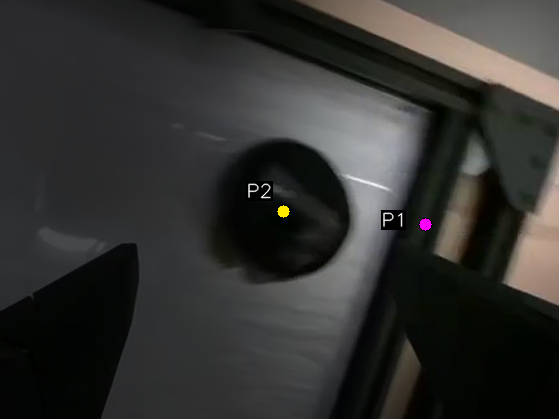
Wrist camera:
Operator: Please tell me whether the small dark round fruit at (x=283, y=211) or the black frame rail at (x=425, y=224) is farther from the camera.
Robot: black frame rail
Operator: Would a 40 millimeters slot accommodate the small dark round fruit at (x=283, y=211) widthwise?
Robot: no
